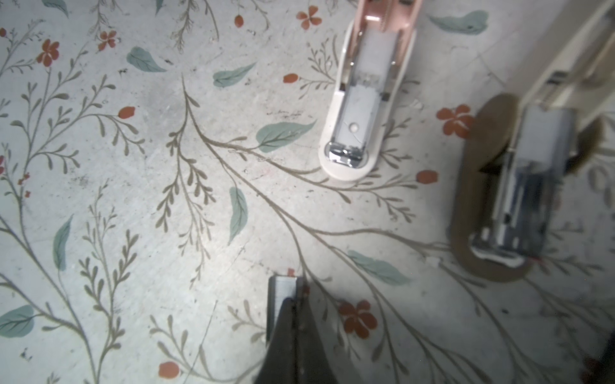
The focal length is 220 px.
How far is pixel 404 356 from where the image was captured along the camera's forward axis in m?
0.089

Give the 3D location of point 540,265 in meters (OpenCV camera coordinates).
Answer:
(0.099, 0.030, 0.087)

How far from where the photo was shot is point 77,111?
0.136 meters

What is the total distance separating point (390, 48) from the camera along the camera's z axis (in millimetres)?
89

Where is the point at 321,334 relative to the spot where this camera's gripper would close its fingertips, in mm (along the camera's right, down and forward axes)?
(12, 11, 1)

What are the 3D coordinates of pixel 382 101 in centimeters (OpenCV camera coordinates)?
(3.9, -3.6, 9.7)

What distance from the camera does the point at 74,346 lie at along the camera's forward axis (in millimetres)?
111

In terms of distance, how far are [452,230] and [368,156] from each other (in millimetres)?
46

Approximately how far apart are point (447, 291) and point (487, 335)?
2.0cm

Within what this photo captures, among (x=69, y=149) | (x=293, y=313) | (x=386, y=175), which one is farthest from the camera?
(x=69, y=149)

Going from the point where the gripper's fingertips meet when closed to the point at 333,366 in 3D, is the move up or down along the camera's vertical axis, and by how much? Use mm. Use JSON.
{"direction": "down", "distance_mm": 22}

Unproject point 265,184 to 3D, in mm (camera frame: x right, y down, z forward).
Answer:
(-16, -1, 110)

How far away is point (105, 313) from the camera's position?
0.366 ft

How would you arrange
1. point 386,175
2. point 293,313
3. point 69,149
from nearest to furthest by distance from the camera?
point 293,313, point 386,175, point 69,149

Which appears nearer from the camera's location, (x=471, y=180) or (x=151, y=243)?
(x=471, y=180)

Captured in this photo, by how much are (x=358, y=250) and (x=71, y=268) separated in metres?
0.155

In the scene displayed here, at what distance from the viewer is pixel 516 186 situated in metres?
0.076

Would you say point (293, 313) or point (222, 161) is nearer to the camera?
point (293, 313)

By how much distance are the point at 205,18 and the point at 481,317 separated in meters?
0.202

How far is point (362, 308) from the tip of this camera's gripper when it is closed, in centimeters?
3.0

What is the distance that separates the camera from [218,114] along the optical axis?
0.396 ft

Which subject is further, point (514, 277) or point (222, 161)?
point (222, 161)

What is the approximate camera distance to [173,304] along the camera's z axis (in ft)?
0.352

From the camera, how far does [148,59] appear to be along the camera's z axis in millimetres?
134

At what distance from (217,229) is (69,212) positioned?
92mm

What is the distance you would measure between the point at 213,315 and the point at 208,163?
0.071 meters

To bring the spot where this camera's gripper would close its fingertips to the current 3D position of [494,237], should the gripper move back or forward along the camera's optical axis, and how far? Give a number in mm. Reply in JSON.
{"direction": "back", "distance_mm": 17}
